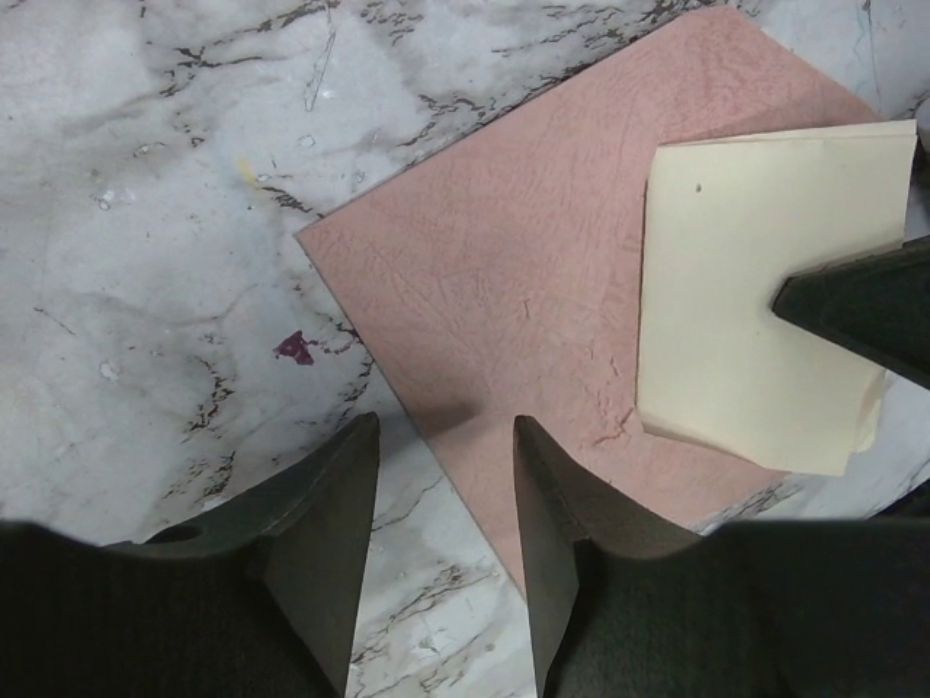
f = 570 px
- Along the gripper's pointing direction, how far is the fingertip plane from the pale cream letter at (756, 277)?
- 4.9 cm
- What depth would a depth sensor at the camera report for the envelope at (494, 291)?
- 15.1 cm
- how far left or right do the fingers have to go to be in line with the envelope at (494, 291)
- 1.3 cm right
- How far must I translate sideways so my jaws align with the pale cream letter at (756, 277)?
- 9.5 cm right
